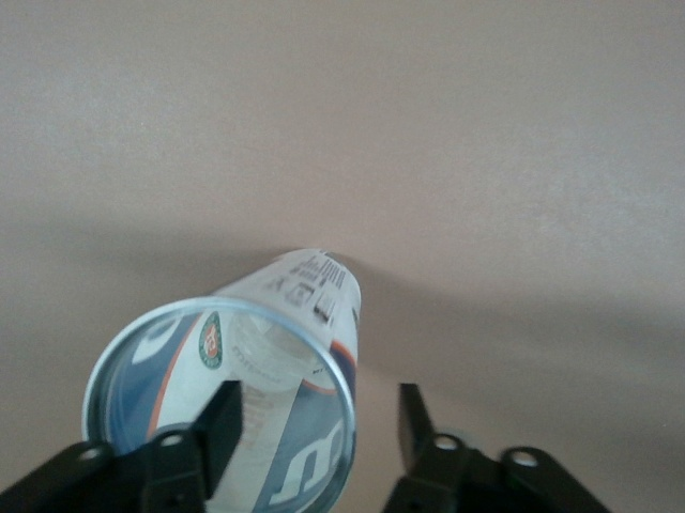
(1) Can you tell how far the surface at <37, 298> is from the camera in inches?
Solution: 12.8 inches
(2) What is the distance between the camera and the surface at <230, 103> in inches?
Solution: 11.9 inches
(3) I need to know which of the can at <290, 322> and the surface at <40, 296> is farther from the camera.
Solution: the surface at <40, 296>
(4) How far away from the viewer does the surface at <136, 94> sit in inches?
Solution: 12.0 inches
